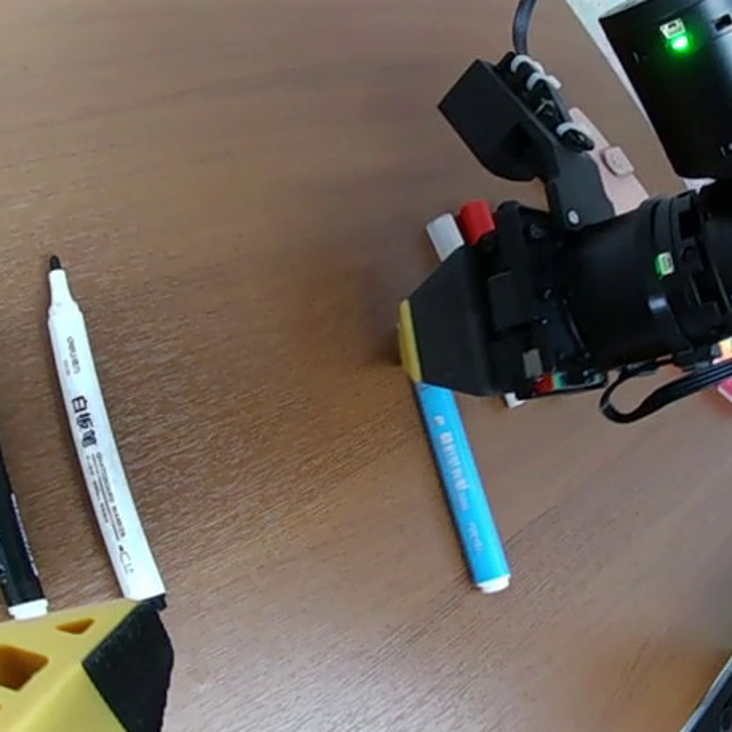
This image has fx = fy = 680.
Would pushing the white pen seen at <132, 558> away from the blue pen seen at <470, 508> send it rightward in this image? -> No
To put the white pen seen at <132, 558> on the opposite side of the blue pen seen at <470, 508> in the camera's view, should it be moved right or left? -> Right
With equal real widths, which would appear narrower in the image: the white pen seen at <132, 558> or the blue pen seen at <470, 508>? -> The blue pen
